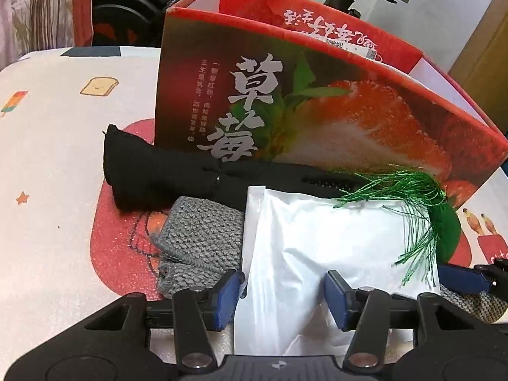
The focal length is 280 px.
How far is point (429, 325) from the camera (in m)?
0.07
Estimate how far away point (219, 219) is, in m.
0.17
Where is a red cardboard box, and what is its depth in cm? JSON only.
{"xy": [246, 86], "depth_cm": 16.0}
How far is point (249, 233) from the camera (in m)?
0.16
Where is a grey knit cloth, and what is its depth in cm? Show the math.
Position in the image: (200, 241)
Endpoints: (155, 246), (241, 251)
Size in the image = √((241 − 155)² + (251 − 246)²) = 86 px
Actual size ≈ 4.9 cm
Distance = focal length × actual size ÷ size in the image = 280 × 4.9 ÷ 86 = 16.0 cm
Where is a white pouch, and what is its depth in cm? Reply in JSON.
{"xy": [296, 237], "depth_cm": 15.8}
